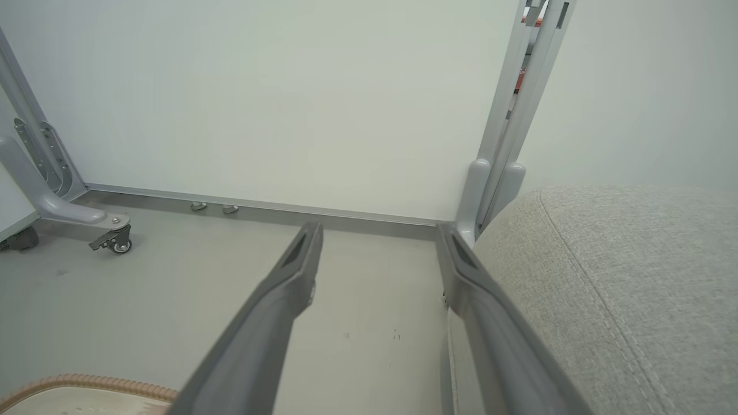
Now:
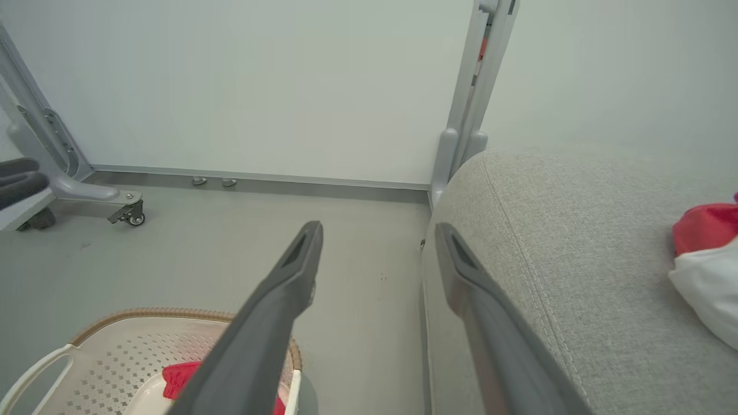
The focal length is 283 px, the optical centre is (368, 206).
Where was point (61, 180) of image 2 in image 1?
[46, 199]
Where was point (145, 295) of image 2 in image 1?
[113, 340]
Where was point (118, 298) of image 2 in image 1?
[83, 342]
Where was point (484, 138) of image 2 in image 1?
[521, 171]
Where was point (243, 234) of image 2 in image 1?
[237, 271]
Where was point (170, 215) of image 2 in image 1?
[160, 244]
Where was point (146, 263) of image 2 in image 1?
[122, 299]
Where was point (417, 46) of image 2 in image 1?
[447, 65]
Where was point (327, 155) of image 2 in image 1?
[339, 185]
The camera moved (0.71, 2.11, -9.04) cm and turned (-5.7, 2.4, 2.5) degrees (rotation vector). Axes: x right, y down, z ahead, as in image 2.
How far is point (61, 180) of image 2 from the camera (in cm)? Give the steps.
In image 1: (46, 199)
Lens distortion: too large to triangulate
Depth by eye ~ 61.0 cm
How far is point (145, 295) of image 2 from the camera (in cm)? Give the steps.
In image 1: (113, 340)
Lens distortion: too large to triangulate
Depth by eye ~ 53.6 cm
